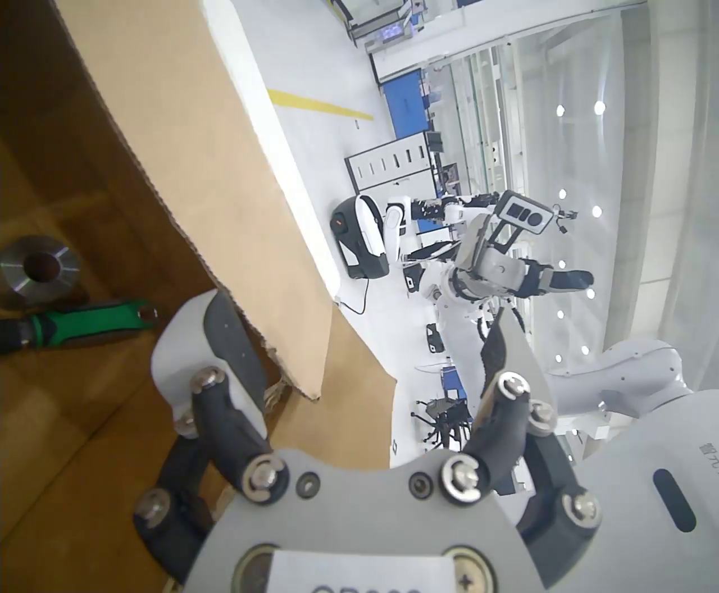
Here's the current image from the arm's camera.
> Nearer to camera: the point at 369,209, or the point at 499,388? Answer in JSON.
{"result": "point at 499,388"}
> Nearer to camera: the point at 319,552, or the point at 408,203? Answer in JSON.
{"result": "point at 319,552"}
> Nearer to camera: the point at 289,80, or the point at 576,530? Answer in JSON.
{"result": "point at 576,530"}
